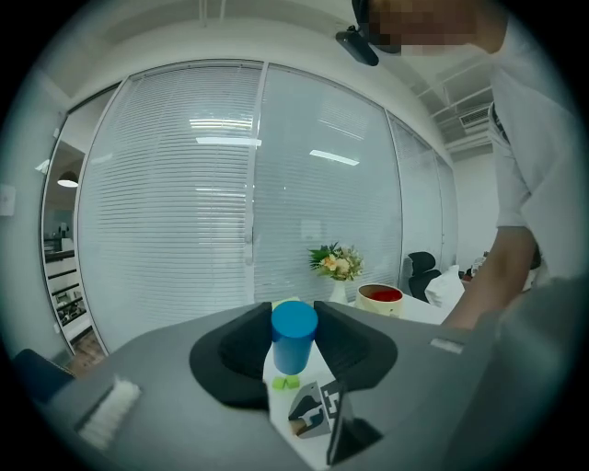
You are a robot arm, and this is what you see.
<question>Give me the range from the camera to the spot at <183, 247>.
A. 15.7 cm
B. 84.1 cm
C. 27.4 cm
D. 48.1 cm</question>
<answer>D.</answer>
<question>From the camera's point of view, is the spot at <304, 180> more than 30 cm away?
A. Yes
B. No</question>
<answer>A.</answer>
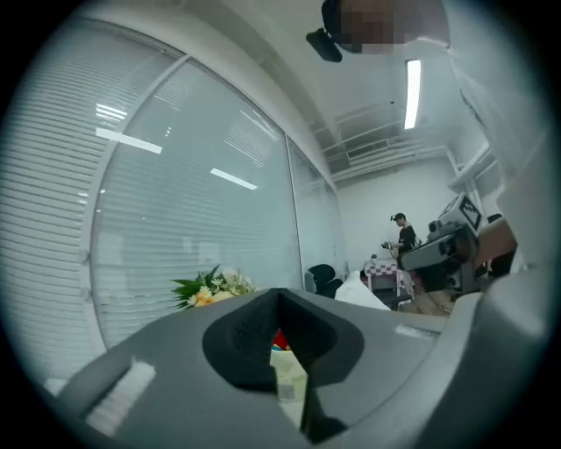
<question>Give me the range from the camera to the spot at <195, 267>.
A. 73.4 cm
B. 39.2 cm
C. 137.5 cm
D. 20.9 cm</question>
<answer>B.</answer>
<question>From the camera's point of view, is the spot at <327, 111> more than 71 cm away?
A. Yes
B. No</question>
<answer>A.</answer>
